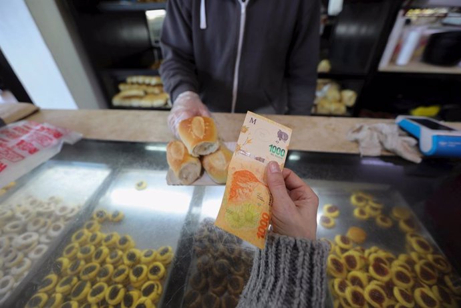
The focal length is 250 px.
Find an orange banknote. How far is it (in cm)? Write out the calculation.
Position in the image: (251, 179)
Opposite edges: (239, 237), (264, 118)
Apparent span = √((264 - 239)² + (237 - 118)²) = 122 px
True span ≈ 15.6 cm
Distance = focal length · true span / apparent span = 250 · 15.6 / 122 = 32.0 cm
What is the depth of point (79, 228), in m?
0.408
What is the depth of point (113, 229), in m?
0.412
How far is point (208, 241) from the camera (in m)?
0.395
